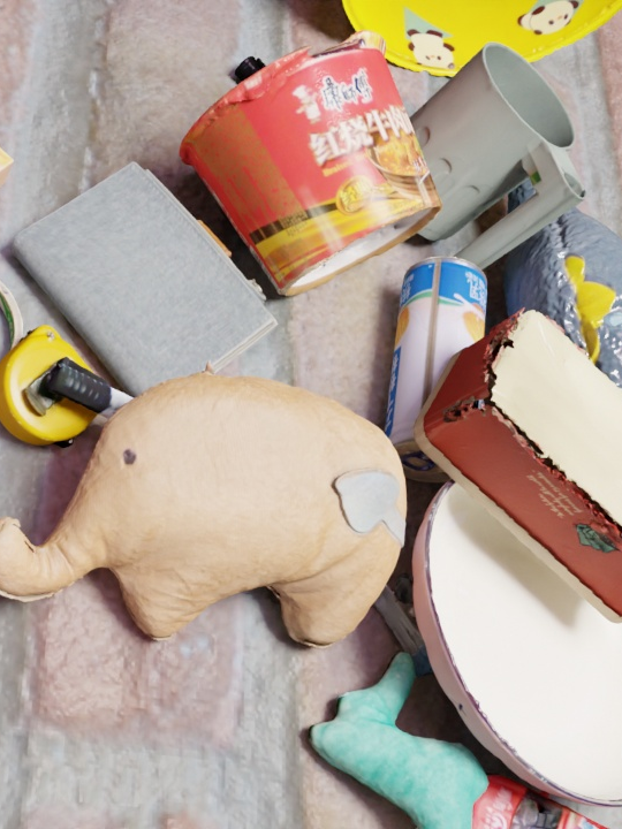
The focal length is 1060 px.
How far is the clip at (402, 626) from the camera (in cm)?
58.5
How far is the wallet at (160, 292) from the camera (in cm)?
61.5
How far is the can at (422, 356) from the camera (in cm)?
64.7
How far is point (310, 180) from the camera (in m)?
0.58
